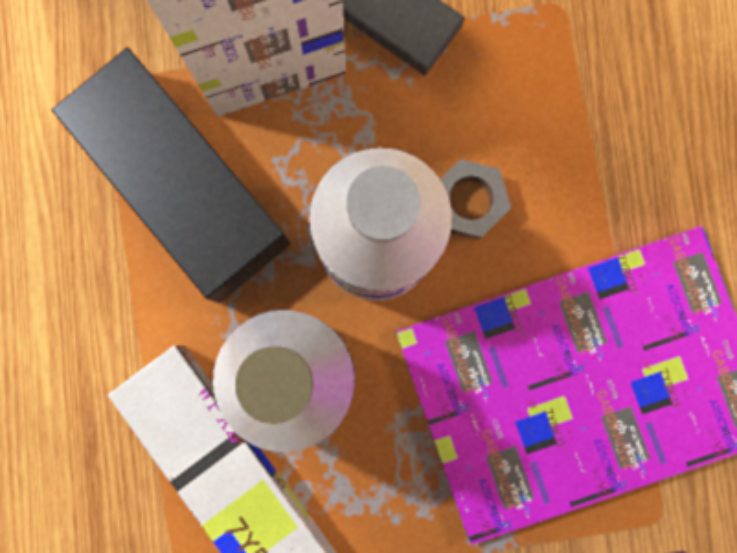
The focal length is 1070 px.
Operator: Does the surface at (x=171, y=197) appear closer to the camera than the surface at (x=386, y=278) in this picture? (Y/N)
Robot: N
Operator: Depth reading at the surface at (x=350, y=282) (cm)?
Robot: Roughly 48.5 centimeters
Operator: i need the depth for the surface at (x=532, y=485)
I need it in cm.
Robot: Roughly 58.6 centimeters
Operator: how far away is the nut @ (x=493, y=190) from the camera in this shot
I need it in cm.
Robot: Roughly 58.5 centimeters
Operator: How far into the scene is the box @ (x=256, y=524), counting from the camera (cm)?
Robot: Roughly 55.5 centimeters
